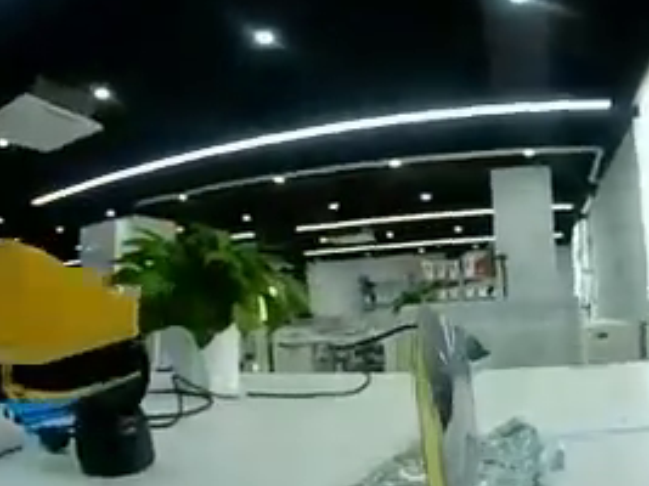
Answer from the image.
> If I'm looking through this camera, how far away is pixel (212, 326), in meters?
0.904
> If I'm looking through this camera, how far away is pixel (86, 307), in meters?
0.120
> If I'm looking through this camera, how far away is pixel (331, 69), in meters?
3.753
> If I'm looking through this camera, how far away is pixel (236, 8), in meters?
3.058
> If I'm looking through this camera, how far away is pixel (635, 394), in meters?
0.551
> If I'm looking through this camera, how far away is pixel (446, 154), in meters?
4.874
